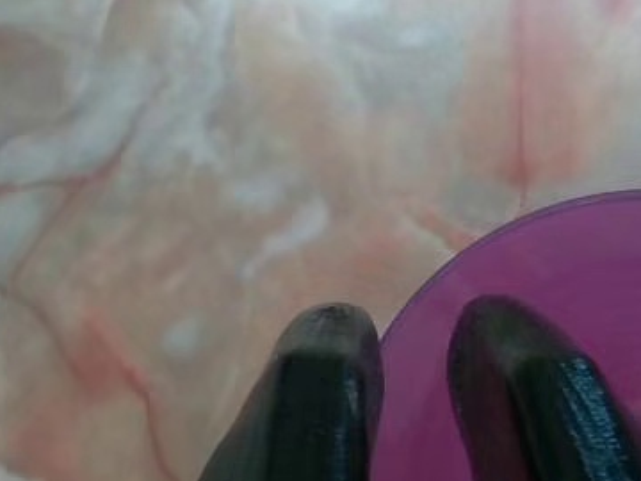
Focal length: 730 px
Does the spot at x=129, y=291 appear deeper in the image than the spot at x=48, y=86? (Y/N) Answer: N.
How far away from the viewer does the spot at x=337, y=200 sit? Reply in plain English. Answer: Its depth is about 7.9 inches.
how far is the spot at x=321, y=161 from the spot at x=68, y=455 in real life
Reply in plain English. Answer: My estimate is 4.4 inches.
the camera and the spot at x=68, y=455 less than 4 inches apart? (Y/N) Answer: N.
I want to know how far the spot at x=321, y=161 is from the camera. Reply in plain English. Answer: About 8.2 inches from the camera.
If I'm looking through this camera, how far away is the spot at x=171, y=351? Reply in plain English. Answer: 8.0 inches from the camera.
Distance of the spot at x=357, y=237 from camera < 10 inches? (Y/N) Answer: Y.
